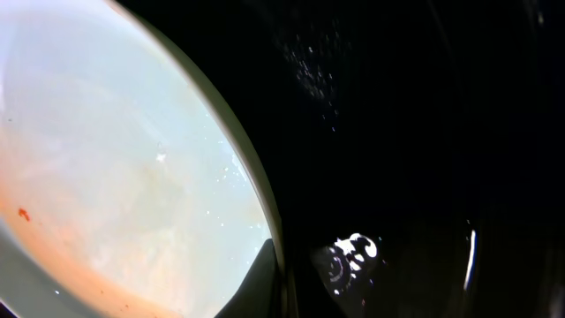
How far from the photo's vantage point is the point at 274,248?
0.276 ft

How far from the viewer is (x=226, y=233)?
0.115m

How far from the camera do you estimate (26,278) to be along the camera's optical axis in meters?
0.167

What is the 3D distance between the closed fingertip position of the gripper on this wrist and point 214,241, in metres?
0.036

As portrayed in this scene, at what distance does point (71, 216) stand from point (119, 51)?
0.094 metres

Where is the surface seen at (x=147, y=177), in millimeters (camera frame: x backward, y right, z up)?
(-119, -55, -8)

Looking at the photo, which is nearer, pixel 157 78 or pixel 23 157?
pixel 157 78

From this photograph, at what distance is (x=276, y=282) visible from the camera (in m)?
0.071

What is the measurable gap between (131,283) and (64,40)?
0.116m

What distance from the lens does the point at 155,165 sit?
11.5 cm

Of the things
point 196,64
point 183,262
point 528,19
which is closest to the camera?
point 528,19

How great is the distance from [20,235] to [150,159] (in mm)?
115

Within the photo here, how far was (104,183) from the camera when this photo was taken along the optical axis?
128 mm

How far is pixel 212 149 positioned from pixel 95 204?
7.5 cm

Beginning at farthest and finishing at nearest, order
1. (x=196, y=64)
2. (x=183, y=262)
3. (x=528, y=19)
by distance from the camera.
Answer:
(x=183, y=262) → (x=196, y=64) → (x=528, y=19)

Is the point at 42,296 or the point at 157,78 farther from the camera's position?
the point at 42,296

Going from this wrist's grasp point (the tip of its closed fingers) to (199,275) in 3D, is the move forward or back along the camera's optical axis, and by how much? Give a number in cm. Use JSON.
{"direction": "forward", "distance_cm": 3.2}

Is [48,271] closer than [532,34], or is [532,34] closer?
[532,34]

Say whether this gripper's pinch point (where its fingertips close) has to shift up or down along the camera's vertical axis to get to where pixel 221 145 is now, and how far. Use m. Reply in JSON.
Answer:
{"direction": "up", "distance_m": 0.039}

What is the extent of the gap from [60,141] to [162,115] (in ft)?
0.196

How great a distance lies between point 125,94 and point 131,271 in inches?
3.53

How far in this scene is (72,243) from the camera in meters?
0.151

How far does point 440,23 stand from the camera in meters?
0.067

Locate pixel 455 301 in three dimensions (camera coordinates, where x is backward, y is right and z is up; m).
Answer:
(-0.092, 0.057, -0.047)

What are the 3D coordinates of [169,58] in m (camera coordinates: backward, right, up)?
(-0.096, -0.037, 0.033)

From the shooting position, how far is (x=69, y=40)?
10.6 cm

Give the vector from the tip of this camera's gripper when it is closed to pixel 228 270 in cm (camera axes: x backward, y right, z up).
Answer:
(-2.7, -2.2, -1.3)
